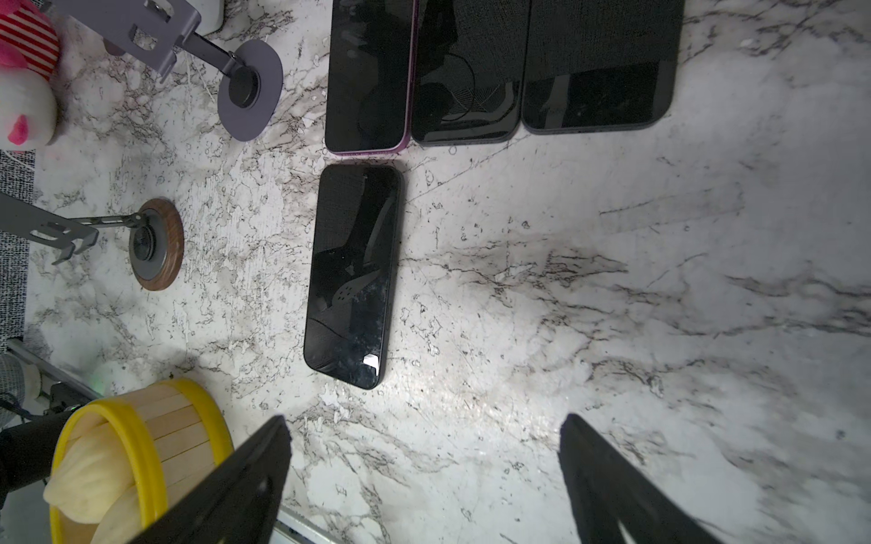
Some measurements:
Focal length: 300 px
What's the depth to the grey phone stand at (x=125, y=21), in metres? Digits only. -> 0.214
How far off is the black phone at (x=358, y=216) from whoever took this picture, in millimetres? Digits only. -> 217
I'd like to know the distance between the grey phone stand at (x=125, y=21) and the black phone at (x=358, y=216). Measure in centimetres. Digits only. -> 20.8
